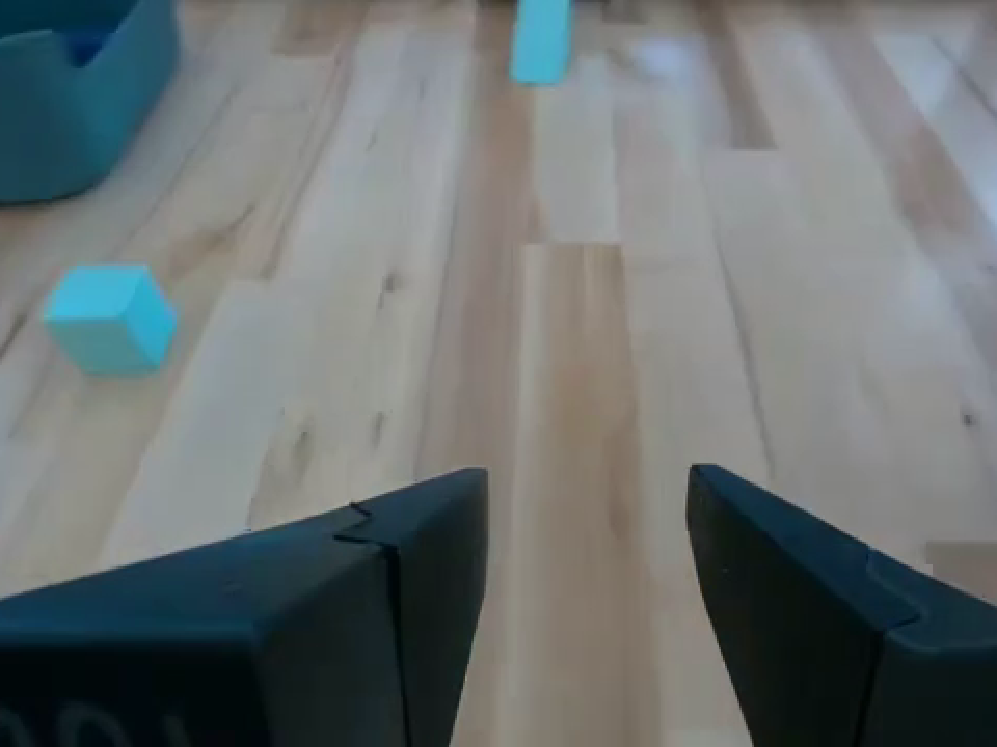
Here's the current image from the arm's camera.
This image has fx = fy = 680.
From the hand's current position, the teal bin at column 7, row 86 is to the left.
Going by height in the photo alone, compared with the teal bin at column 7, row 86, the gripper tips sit lower.
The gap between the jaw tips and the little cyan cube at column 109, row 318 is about 210 mm.
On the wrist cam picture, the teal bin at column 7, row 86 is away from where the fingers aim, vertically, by 77 mm up.
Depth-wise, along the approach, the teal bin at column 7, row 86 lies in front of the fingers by 210 mm.
